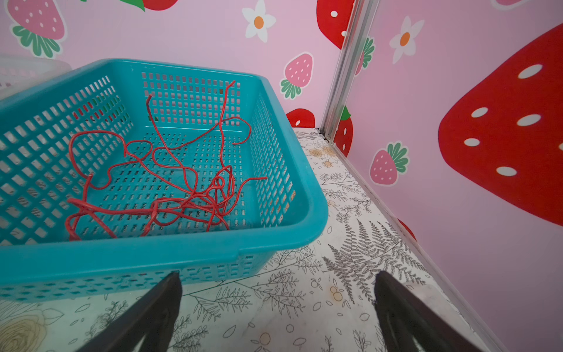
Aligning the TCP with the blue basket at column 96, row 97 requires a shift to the left.
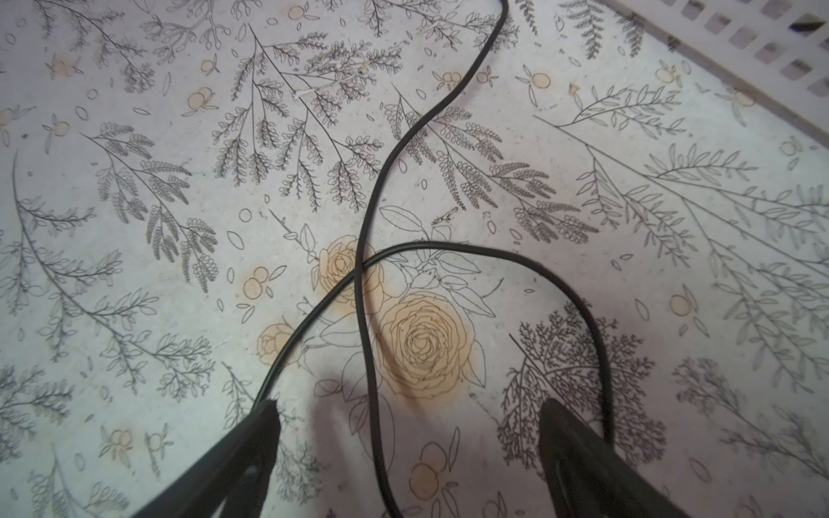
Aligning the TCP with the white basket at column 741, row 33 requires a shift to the right.
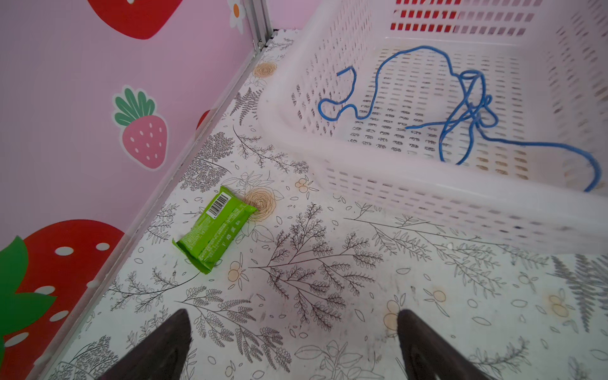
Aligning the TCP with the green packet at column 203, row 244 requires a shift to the left.
